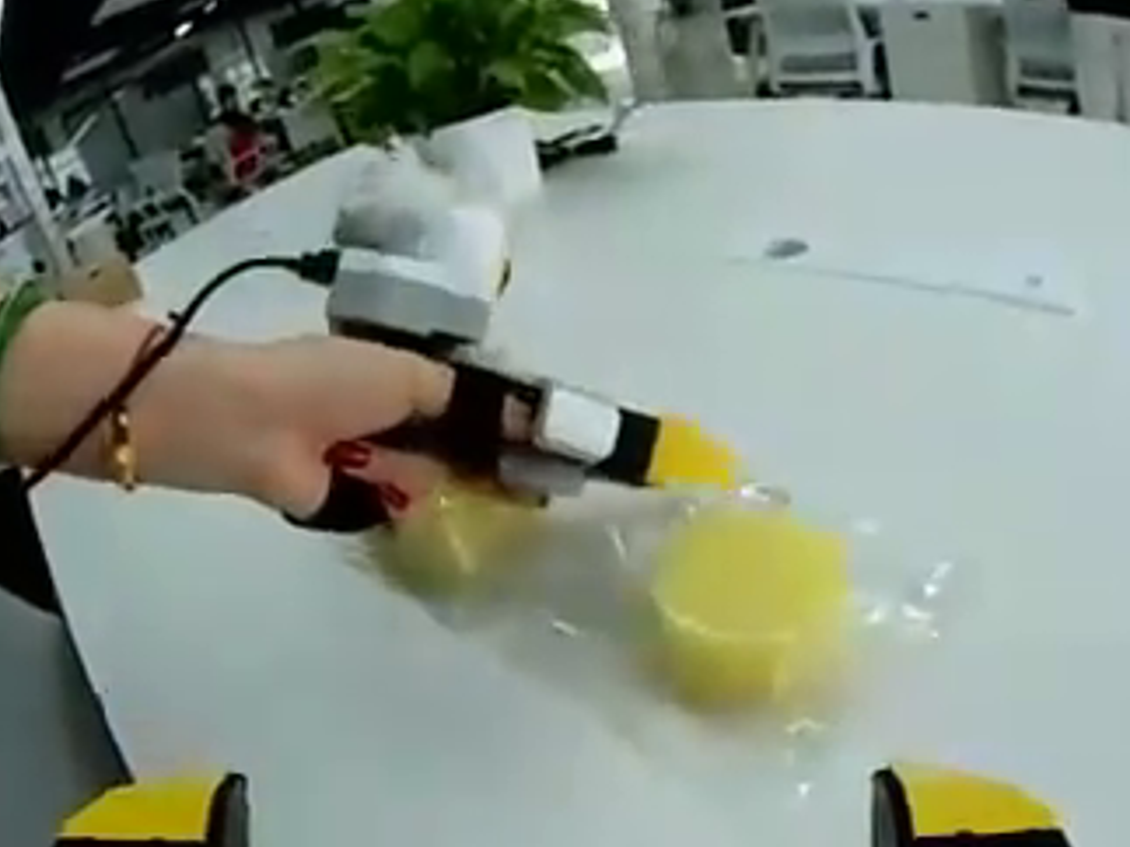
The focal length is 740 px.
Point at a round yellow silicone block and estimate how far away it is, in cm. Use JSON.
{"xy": [750, 582], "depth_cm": 26.7}
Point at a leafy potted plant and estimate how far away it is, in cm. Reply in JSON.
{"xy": [449, 64], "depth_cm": 72.5}
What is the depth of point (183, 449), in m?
0.243
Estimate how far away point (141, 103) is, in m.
4.759
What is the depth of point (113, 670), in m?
0.382
